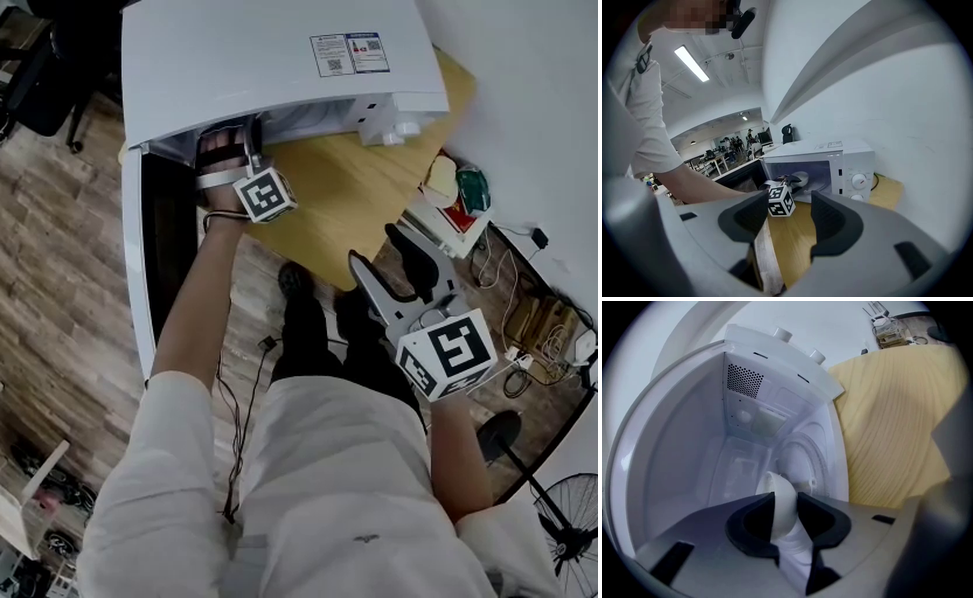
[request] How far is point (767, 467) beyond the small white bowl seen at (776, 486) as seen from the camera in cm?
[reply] 21
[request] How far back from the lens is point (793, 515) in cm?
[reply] 9
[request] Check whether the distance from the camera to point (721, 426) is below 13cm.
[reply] No
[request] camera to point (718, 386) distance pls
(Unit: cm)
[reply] 10
